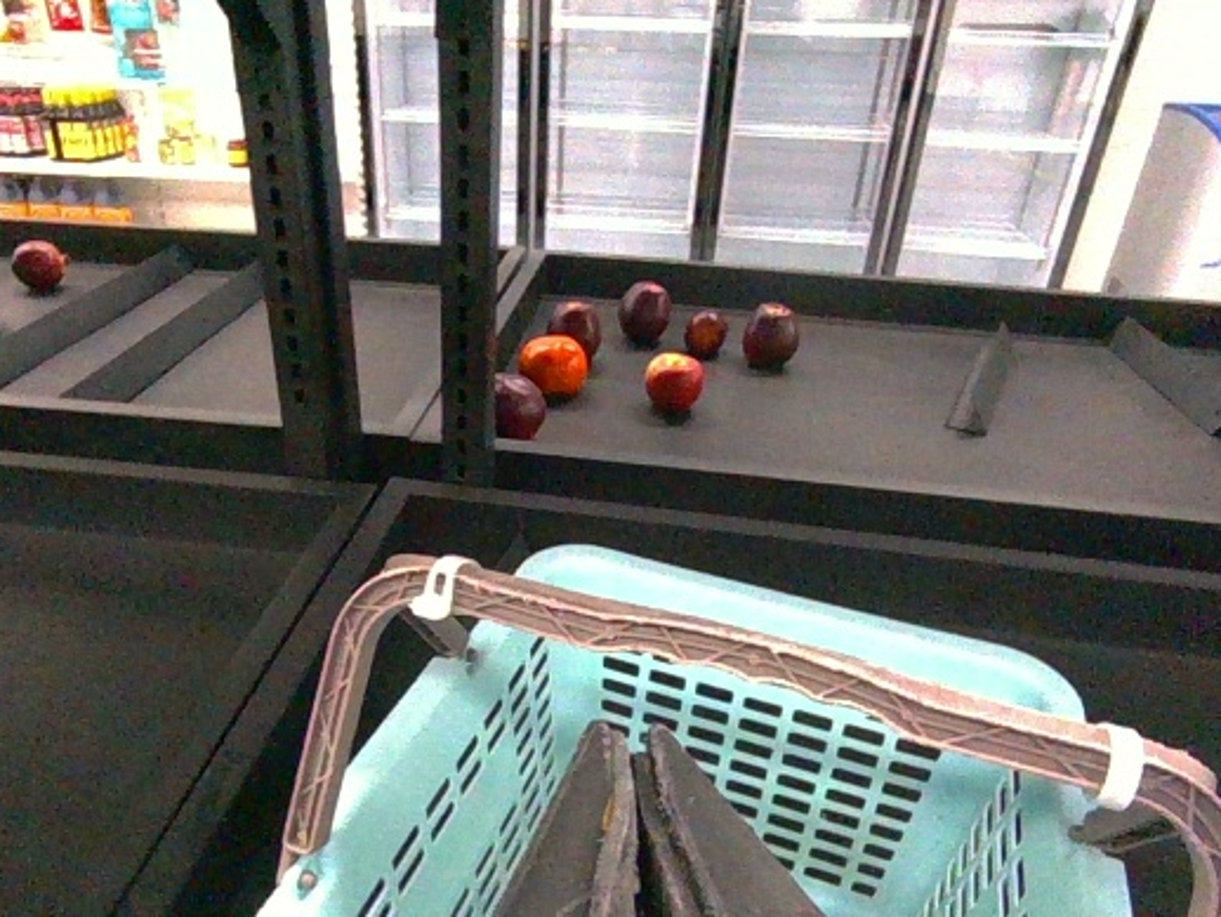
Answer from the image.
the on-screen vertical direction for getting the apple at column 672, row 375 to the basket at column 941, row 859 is down
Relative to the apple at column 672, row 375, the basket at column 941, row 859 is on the right in the image.
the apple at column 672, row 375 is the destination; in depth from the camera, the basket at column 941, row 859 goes farther
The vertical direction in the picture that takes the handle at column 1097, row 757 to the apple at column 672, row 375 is up.
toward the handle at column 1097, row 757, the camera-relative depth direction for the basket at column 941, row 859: closer
